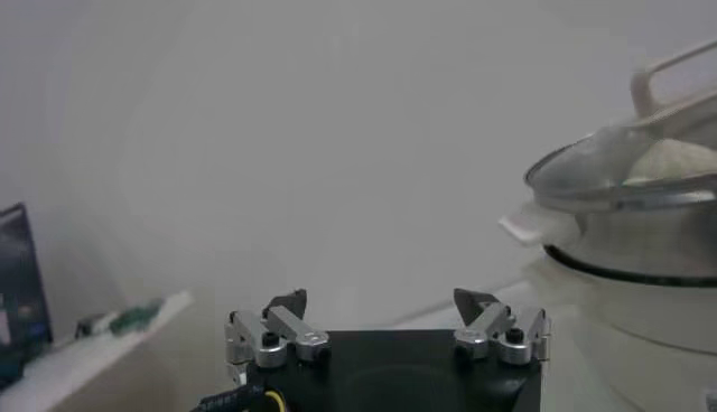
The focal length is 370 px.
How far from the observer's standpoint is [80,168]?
70.7 centimetres

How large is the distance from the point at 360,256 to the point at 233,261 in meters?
0.245

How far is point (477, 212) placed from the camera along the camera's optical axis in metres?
0.637

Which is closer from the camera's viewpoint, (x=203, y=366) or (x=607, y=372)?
(x=607, y=372)

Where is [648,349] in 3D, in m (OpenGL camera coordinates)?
(0.222, -0.105, -0.280)

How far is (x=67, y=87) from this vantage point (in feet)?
2.225

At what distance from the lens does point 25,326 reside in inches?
24.61

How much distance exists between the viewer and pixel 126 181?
70.1 cm

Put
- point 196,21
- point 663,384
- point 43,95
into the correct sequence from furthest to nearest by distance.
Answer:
1. point 43,95
2. point 196,21
3. point 663,384

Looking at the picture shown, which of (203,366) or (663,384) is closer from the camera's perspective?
(663,384)

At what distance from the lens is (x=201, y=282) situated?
72.5 centimetres

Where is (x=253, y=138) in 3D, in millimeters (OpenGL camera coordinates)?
(-186, 131, -655)

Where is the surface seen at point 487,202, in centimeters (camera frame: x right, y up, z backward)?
(22.1, 1.7, -63.1)

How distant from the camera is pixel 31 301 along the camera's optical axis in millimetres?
633

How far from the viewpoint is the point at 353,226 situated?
66.8 cm

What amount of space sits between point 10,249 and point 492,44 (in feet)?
2.909

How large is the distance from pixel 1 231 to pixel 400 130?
28.26 inches

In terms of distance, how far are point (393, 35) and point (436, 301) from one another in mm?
466

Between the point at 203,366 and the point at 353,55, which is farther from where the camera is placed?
the point at 203,366

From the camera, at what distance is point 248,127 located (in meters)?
0.653

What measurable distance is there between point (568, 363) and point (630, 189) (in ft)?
0.824

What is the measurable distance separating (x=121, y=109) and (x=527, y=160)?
725 mm

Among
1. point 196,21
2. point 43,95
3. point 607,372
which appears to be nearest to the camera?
point 607,372
